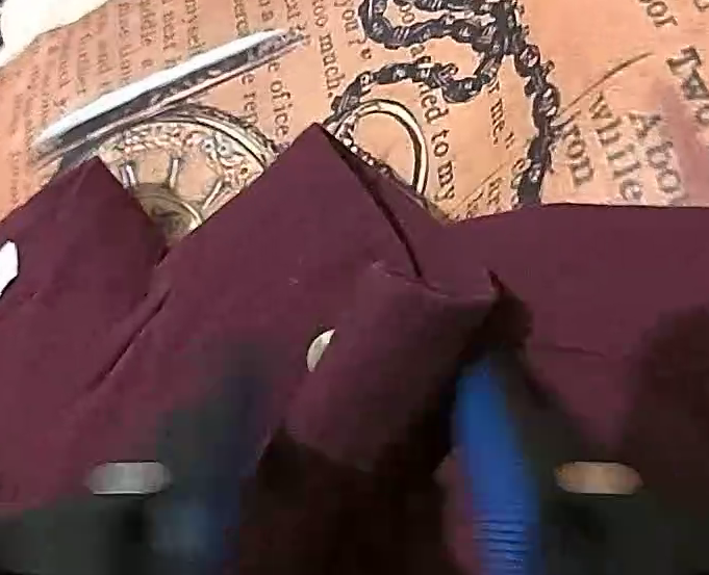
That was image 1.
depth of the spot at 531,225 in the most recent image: 12.5 centimetres.
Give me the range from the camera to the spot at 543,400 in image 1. 9.7 centimetres.
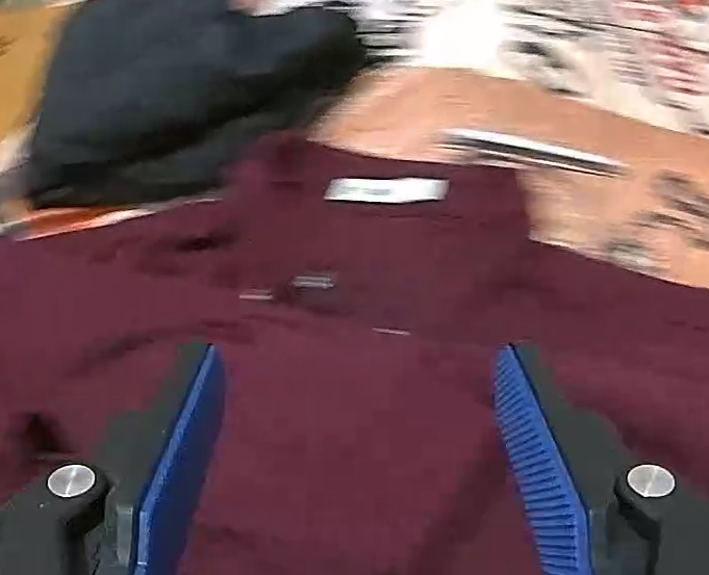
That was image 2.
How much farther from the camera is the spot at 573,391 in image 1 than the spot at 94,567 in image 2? 3.8 centimetres.
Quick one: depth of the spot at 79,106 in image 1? 24.9 centimetres.
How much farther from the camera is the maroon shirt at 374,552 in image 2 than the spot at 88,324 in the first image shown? 7.1 centimetres.
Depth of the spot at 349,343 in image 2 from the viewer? 34.6 centimetres.
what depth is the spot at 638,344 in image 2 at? 29.2 centimetres.
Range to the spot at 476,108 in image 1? 18.2 centimetres.
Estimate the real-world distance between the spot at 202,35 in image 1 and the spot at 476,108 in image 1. 12.8 centimetres.
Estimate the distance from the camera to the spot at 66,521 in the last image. 7.0 centimetres.
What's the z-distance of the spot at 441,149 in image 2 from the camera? 41.4 centimetres.
